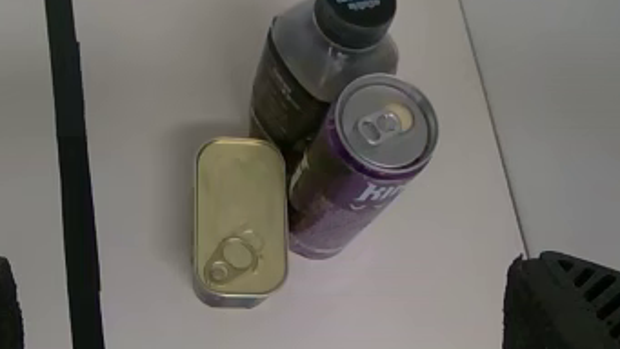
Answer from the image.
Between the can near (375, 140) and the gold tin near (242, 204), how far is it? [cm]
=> My estimate is 11.5 centimetres.
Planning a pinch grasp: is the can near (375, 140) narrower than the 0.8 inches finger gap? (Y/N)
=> N
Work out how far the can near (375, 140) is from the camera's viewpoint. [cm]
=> Around 35.1 centimetres.
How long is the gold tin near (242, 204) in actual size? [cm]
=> I'd put the gold tin near (242, 204) at 10.3 centimetres.
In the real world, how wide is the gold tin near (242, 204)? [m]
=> I'd say 0.055 metres.
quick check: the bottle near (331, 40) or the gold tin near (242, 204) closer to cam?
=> It's the bottle.
